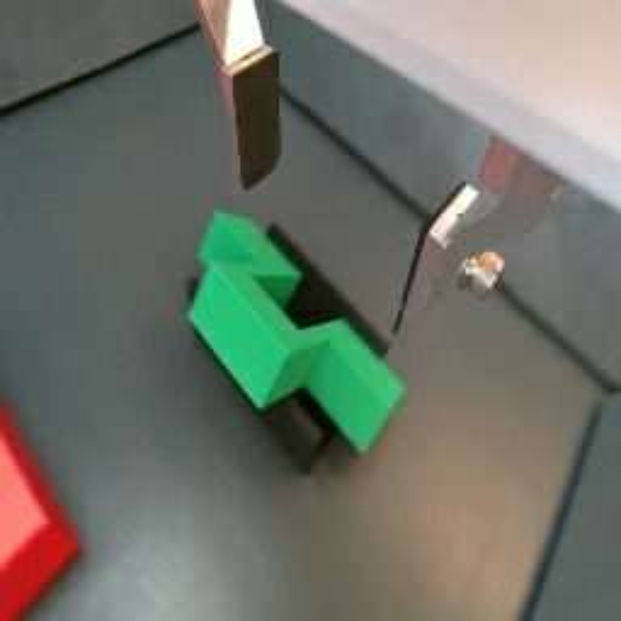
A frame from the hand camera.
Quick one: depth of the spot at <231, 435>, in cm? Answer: That's 26.7 cm.
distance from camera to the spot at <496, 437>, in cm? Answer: The camera is 29.5 cm from the spot at <496, 437>.
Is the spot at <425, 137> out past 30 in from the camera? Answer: no
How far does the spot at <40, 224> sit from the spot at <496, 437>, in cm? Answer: Close to 39.9 cm.
